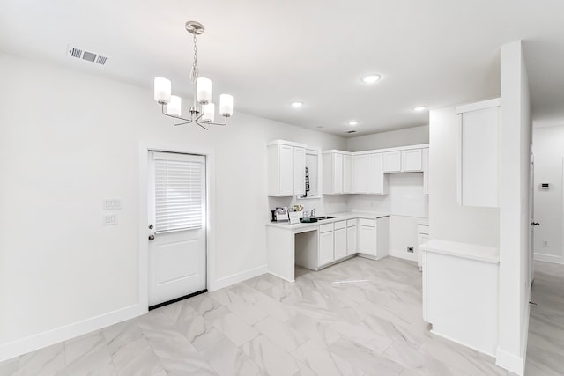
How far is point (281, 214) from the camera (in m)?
4.455
